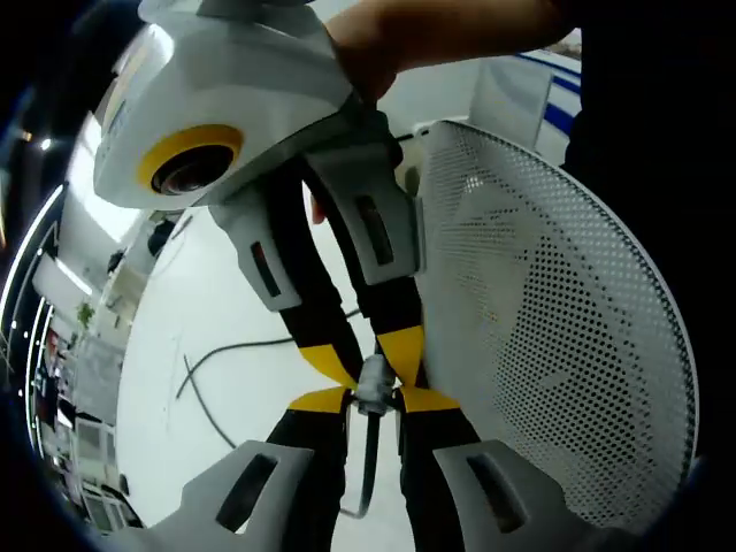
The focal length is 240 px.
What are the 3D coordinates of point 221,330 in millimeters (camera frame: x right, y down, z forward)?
(-310, 109, 424)

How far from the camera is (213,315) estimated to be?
461mm

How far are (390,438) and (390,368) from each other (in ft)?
0.605

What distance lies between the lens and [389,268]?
0.083m

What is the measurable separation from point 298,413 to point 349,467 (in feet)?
0.747

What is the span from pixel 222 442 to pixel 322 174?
44.8cm

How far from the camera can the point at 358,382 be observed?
0.115 m

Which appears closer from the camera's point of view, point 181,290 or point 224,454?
point 224,454

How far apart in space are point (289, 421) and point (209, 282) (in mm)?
612

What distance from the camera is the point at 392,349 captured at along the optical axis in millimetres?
98

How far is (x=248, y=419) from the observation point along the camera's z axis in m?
0.299

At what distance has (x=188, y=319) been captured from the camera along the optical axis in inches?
19.53

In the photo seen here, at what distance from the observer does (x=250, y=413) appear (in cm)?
30.4

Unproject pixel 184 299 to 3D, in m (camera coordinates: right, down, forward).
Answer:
(-0.546, 0.064, 0.554)

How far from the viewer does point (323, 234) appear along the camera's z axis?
0.462 metres

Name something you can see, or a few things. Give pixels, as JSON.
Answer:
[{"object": "mesh chair", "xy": [552, 323]}, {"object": "small grey cable gland", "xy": [370, 385]}]

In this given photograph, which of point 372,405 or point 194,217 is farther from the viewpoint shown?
point 194,217

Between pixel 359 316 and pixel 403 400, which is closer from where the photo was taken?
pixel 403 400
